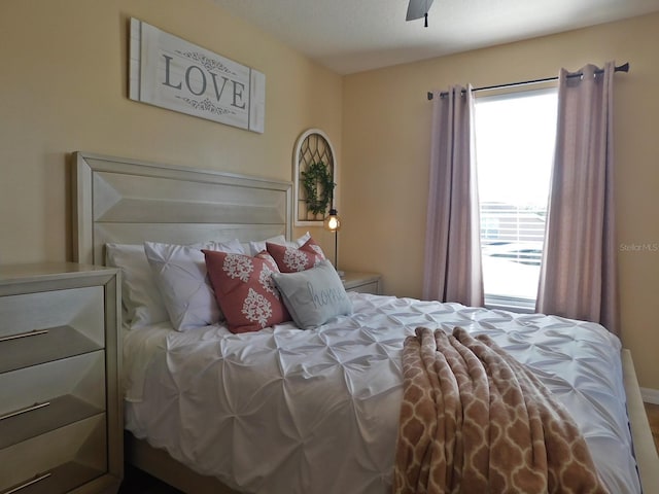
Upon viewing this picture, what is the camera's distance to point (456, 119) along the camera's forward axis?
3.32 m

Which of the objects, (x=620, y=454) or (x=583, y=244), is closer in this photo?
(x=620, y=454)

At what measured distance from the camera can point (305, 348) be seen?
5.55 feet

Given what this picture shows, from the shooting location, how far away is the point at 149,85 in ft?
7.64

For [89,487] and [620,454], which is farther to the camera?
[89,487]

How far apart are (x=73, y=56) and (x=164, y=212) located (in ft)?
2.76

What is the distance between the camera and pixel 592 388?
134 centimetres

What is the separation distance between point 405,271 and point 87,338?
8.62 feet

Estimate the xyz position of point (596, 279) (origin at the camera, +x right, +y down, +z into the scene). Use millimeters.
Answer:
(1750, 212, 2848)

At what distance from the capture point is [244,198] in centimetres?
289

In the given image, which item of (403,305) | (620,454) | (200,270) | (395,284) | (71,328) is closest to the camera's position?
(620,454)

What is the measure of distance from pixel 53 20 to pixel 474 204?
2.79 m

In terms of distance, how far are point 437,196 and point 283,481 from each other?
2577mm

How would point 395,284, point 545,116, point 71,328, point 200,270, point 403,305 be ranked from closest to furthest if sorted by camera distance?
point 71,328
point 200,270
point 403,305
point 545,116
point 395,284

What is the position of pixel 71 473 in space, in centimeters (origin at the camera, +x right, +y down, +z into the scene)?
(-94, 83, 158)

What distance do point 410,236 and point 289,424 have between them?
2.56 meters

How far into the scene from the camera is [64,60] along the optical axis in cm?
200

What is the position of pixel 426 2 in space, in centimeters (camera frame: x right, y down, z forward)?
(46, -115, 204)

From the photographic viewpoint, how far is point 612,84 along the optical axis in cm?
281

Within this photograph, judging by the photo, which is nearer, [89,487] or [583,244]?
[89,487]

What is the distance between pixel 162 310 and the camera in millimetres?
2094

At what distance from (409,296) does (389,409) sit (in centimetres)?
256

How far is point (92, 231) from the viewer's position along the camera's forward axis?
6.79 ft
